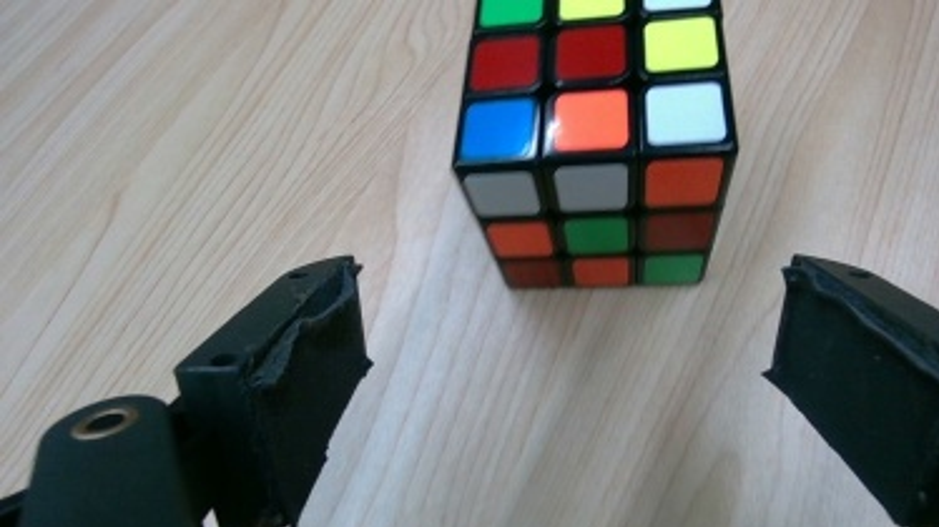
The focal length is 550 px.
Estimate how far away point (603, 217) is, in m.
0.123
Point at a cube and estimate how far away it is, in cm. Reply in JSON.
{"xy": [591, 139], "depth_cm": 10.8}
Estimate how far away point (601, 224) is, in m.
0.126
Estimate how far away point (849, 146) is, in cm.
16.2
